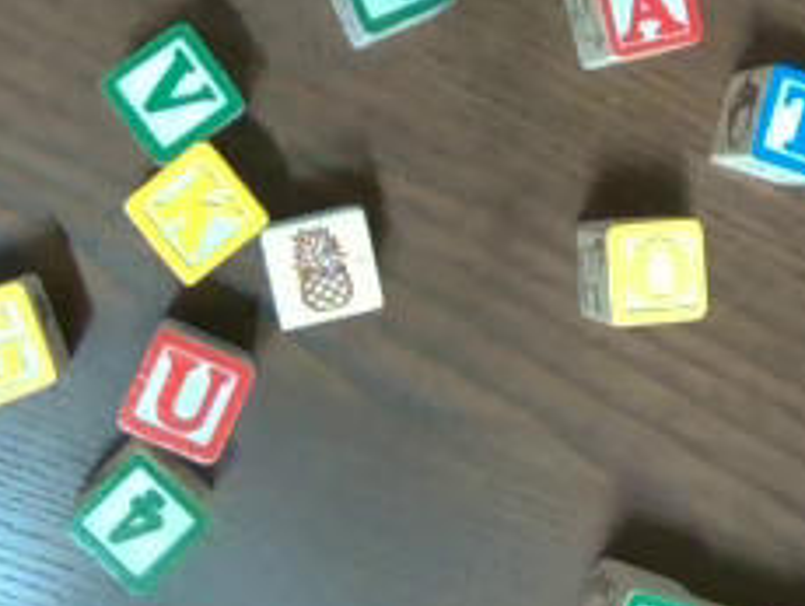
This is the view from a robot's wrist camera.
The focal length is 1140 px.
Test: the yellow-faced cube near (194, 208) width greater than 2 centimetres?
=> yes
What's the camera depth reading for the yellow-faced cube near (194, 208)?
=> 32.0 centimetres
